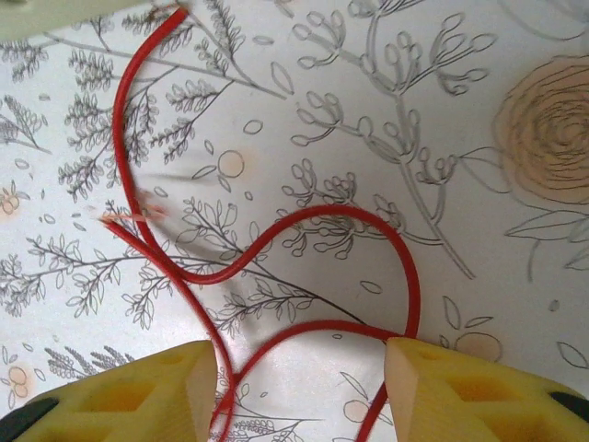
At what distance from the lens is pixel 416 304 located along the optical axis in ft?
0.351

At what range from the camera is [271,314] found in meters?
0.119

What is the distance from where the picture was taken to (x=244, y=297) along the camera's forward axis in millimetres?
120

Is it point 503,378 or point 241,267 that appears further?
point 241,267

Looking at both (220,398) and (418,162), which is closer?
(418,162)

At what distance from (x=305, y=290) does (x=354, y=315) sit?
1.7 cm

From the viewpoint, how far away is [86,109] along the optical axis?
127 millimetres

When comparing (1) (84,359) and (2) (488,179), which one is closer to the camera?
(2) (488,179)

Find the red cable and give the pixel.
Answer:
(317,211)

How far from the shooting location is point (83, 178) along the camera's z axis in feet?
0.428

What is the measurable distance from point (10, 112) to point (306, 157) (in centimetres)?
11.7

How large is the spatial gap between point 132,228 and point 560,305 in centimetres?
13.6

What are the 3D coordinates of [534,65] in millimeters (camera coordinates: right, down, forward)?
(62, -41, 93)

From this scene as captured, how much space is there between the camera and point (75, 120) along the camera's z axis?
128mm

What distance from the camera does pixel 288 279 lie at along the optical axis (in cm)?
11.6

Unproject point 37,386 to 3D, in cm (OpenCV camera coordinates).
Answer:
(-10.7, 6.8, 14.6)

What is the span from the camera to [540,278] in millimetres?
98

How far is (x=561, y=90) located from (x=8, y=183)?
0.618 ft
